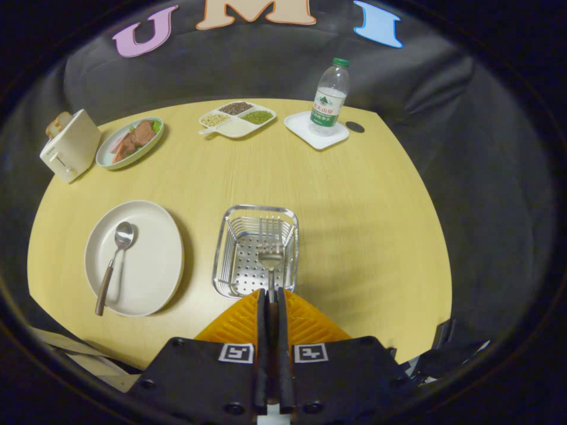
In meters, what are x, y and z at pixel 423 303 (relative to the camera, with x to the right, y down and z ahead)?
(0.272, 0.193, 0.257)

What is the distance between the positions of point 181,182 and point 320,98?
330 millimetres

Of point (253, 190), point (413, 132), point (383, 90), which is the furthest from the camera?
point (413, 132)

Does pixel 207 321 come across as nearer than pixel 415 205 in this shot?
Yes

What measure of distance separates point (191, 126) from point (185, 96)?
0.258 metres

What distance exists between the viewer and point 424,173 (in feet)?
2.105

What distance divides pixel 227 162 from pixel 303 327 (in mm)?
351

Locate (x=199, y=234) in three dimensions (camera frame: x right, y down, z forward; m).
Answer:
(-0.133, 0.040, 0.287)

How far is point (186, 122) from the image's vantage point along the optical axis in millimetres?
422

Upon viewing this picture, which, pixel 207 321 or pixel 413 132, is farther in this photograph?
pixel 413 132

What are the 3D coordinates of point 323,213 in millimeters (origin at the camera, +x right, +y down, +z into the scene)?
(68, 3, 324)

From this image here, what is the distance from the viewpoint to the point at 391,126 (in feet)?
1.828

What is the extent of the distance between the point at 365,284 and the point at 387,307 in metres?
0.066

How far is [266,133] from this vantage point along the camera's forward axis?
40.9cm

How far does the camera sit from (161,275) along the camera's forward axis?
0.775ft

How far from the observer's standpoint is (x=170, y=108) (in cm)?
47.6

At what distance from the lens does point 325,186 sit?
1.153 ft

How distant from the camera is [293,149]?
0.389m

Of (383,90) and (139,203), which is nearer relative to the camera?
(139,203)

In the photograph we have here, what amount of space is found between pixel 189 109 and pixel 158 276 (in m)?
0.538

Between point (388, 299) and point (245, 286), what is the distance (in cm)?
23.7

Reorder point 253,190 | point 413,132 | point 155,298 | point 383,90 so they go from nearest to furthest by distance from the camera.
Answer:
point 155,298, point 253,190, point 383,90, point 413,132

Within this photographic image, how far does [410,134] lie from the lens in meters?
0.558
